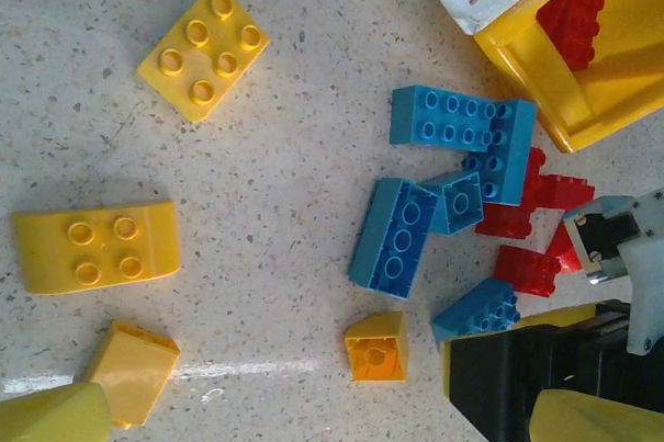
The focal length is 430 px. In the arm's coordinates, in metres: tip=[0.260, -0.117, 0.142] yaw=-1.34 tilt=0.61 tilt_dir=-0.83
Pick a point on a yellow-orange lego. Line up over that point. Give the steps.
Yellow-orange lego: at (209, 49)
Going straight down, the gripper lands at: (176, 280)
Offset right in the image: about 0.015 m
Offset up in the image: about 0.101 m
Image right, in the arm's axes = (cos(yaw), sin(yaw)) = (cos(-1.34), sin(-1.34)) = (0.229, -0.973)
Image up, in the arm's axes = (-sin(yaw), cos(yaw)) = (0.973, 0.229)
Move = offset right * image right + offset up * image up = 0.015 * (0.229, -0.973) + 0.101 * (0.973, 0.229) = (0.102, 0.009) m
New position = tip + move = (0.260, -0.117) + (0.102, 0.009) = (0.362, -0.108) m
Length of the move = sqrt(0.102^2 + 0.009^2) = 0.102 m
Lined up to begin with (within 0.02 m)? 0.102 >= 0.02, so no
